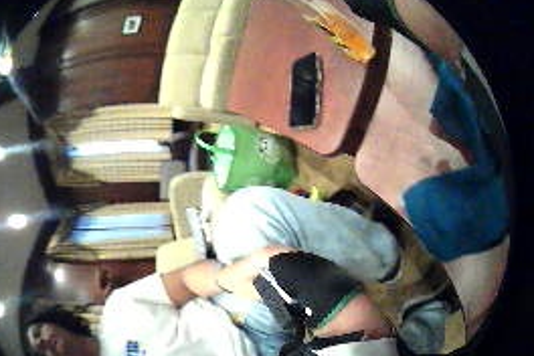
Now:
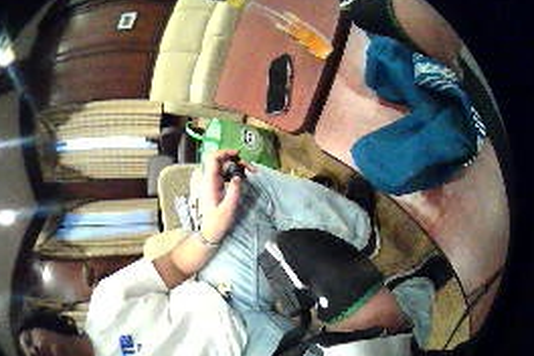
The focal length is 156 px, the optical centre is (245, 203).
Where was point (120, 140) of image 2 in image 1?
[131, 144]
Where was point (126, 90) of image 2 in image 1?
[135, 94]
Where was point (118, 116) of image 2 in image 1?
[129, 120]
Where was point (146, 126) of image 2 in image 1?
[158, 130]
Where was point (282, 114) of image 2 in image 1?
[310, 129]
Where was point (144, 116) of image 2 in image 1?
[155, 120]
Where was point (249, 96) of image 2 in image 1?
[268, 103]
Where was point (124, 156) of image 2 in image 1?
[136, 160]
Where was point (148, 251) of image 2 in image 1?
[160, 263]
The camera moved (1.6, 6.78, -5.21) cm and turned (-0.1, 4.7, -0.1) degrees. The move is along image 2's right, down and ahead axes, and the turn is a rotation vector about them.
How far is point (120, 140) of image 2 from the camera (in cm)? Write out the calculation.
In image 1: (131, 144)
Lens distortion: too large to triangulate
Estimated depth ≈ 243.5 cm
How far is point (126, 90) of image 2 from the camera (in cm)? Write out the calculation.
In image 1: (135, 94)
Lens distortion: too large to triangulate
Estimated depth ≈ 192.5 cm
